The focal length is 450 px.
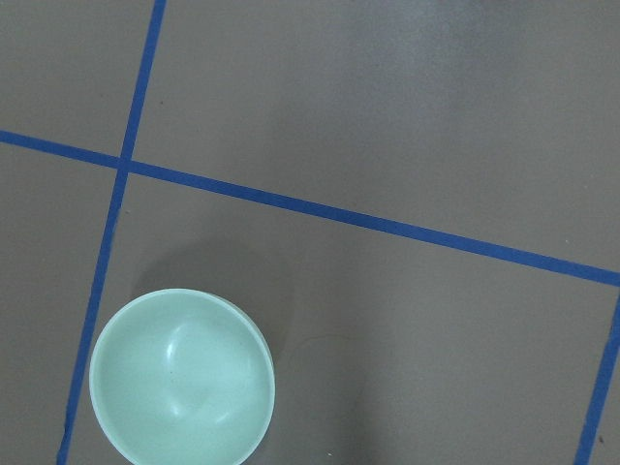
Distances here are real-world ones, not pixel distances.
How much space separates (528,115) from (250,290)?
251mm

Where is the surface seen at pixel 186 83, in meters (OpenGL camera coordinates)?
(-0.101, 0.120, -0.364)

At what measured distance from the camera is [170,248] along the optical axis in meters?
0.37

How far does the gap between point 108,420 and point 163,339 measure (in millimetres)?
67

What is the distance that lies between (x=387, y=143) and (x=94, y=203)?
24.7 centimetres

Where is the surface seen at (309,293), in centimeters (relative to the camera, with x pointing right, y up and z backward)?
(-0.1, -4.9, -35.6)

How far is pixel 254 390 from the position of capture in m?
0.34

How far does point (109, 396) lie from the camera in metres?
0.33

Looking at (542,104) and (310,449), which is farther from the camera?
(310,449)

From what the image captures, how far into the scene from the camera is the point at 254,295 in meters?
0.36

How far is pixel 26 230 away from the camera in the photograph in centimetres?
38.4

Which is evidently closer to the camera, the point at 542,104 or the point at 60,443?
the point at 542,104

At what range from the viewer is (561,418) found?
1.096 ft

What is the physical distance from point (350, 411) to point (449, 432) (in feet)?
0.26

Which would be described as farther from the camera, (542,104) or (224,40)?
(224,40)

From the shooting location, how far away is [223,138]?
361mm

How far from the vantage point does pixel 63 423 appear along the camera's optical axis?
38.4 centimetres

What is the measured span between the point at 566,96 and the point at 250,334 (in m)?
0.29

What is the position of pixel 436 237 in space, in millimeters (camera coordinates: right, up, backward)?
(97, -5, -342)

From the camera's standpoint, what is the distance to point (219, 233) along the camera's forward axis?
14.31 inches

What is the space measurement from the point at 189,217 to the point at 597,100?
32.3 centimetres
